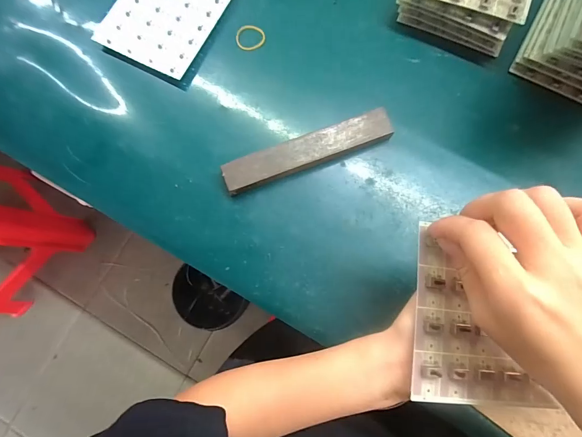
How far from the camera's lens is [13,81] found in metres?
0.374

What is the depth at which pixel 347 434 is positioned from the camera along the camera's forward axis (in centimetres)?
36.3

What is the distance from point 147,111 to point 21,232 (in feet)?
2.491

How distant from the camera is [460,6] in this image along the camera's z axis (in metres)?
0.341

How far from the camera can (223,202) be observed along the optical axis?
1.159 feet

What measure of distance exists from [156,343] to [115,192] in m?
0.815

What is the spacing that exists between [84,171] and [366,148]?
317 millimetres

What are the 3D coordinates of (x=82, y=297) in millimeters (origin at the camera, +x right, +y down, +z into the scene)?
(-673, 256, 1031)

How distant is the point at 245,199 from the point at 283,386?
18.9 centimetres

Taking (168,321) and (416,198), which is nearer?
(416,198)

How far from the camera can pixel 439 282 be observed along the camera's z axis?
0.229 m

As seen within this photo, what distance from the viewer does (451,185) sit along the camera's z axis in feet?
1.154

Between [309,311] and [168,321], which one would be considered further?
[168,321]

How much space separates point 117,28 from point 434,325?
46.4 cm

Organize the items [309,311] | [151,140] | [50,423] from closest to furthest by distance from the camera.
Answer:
[309,311] → [151,140] → [50,423]

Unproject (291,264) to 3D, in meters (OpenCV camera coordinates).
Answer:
(0.001, 0.049, 0.340)

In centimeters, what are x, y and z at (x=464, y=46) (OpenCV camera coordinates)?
(20.8, -20.7, 38.3)

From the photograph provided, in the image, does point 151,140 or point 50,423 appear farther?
point 50,423

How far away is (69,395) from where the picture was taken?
3.316 feet

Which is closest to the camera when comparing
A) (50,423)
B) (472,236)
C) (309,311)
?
(472,236)

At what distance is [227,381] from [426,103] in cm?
36.3

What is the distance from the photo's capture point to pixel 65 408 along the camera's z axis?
1.005 metres

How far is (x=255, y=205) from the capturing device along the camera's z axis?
1.159 ft
